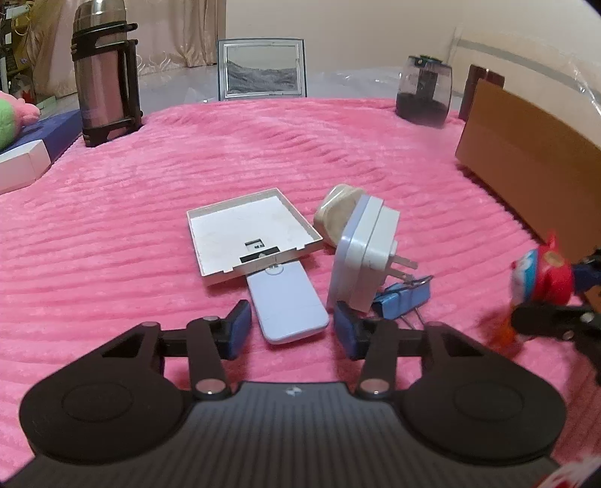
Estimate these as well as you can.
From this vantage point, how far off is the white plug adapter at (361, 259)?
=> 144 millimetres.
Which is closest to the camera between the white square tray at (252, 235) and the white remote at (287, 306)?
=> The white remote.
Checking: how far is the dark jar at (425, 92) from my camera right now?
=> 496 millimetres.
